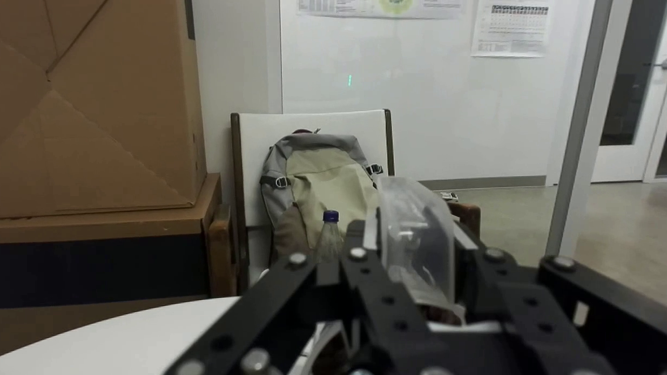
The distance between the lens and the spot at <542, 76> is 2.801 meters.
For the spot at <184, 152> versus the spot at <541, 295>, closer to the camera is the spot at <541, 295>.
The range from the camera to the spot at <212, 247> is 0.851 meters.
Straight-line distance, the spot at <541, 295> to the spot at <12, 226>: 0.973 meters.
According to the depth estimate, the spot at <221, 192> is 1.151 meters from the camera.
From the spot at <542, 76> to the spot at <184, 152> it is 2.737 meters.
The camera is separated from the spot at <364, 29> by 2.376 meters.
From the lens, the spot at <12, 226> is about 0.783 meters away.
